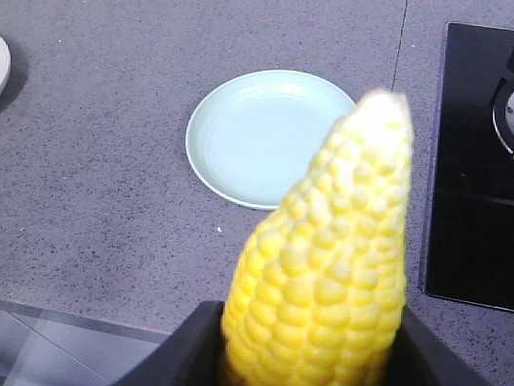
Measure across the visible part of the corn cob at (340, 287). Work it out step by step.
Real size ≈ 3.7 cm
Endpoints: (238, 263), (404, 303)
Size in the image = sqrt((404 - 238)^2 + (303 - 263)^2) = 171 px
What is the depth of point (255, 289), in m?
0.098
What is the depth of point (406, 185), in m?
0.098
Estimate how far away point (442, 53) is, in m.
0.639
